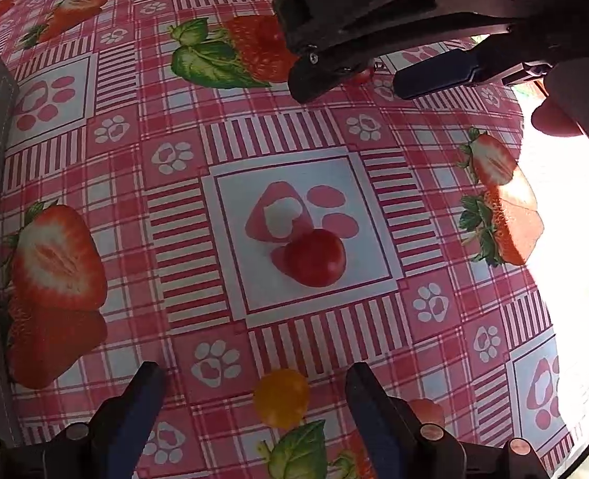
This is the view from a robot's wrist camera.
Looking through the camera, the yellow cherry tomato @ (282,398) is about 10.3cm away.
Of the two, the red cherry tomato @ (315,258) and the point at (26,51), the one nearest the camera is the red cherry tomato @ (315,258).
Of the point at (359,52) and the point at (324,269), the shallower in depth is the point at (359,52).
Ranking the point at (40,419) and the point at (203,45) by depth, the farther comes out as the point at (203,45).
In this image, the depth of the point at (463,282) is roughly 14.5cm.
Seen from the camera, the point at (201,168) lies at a depth of 14.2cm.
